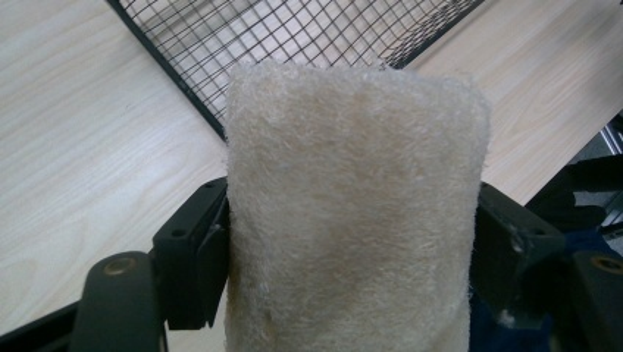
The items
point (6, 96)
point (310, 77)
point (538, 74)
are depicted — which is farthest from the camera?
point (538, 74)

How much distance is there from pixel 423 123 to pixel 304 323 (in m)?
0.049

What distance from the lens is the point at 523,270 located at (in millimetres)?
68

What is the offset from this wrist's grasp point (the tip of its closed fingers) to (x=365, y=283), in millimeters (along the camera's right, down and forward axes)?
(2, 16, -45)

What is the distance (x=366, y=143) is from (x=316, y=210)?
17mm

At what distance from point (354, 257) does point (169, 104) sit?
0.225 metres

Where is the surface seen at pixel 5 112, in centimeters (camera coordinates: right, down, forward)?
(-21.1, -4.4, 21.8)

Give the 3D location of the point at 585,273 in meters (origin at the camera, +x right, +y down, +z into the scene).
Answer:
(0.053, 0.019, 0.061)

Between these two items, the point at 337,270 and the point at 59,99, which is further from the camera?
the point at 59,99

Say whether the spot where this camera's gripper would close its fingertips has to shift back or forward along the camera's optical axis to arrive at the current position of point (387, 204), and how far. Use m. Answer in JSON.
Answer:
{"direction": "back", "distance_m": 0.048}

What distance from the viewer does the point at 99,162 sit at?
23.4 cm

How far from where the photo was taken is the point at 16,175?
221mm

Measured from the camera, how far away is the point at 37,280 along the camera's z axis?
0.227m

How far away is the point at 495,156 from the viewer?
326 mm

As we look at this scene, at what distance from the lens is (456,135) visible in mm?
66

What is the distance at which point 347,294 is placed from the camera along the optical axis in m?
0.069

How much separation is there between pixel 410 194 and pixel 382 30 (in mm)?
263

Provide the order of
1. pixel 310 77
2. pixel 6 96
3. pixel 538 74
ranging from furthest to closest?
pixel 538 74
pixel 6 96
pixel 310 77

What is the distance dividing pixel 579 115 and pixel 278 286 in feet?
1.406

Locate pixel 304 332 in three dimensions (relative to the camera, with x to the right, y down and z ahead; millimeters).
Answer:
(-2, 34, 70)

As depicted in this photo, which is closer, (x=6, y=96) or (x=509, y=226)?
(x=509, y=226)

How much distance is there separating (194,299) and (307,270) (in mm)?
25

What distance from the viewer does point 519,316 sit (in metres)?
0.071

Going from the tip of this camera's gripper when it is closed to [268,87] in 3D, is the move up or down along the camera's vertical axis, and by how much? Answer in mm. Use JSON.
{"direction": "up", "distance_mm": 26}

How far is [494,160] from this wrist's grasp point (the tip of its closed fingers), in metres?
0.278

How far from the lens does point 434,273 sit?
0.069 metres

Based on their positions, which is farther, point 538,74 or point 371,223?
point 538,74
